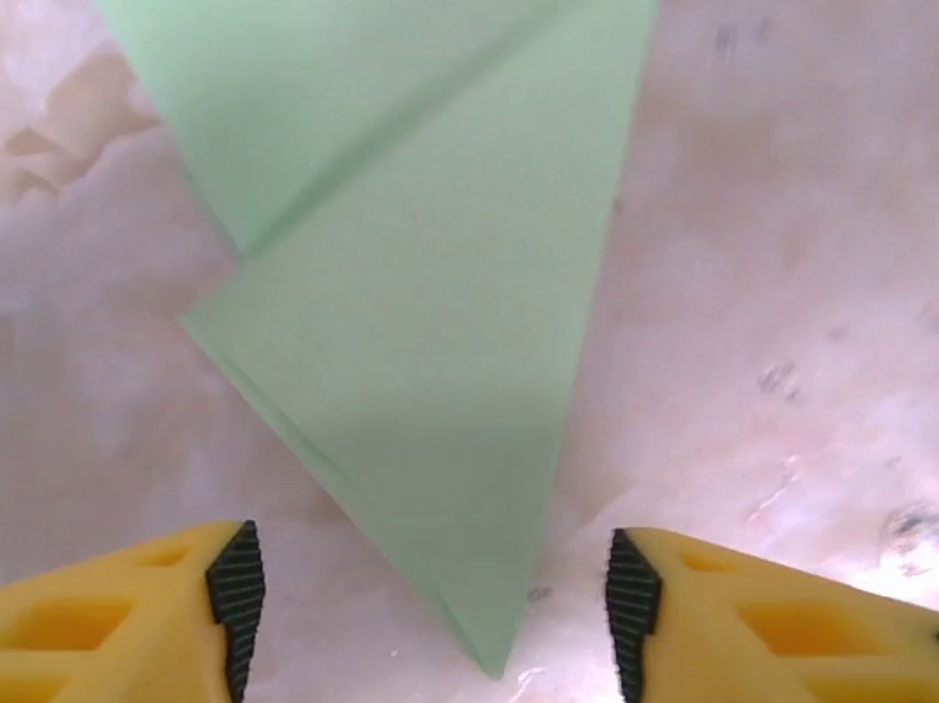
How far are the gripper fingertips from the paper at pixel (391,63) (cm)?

11.9

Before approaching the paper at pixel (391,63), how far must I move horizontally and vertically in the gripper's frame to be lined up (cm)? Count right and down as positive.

[-1.1, -5.0]

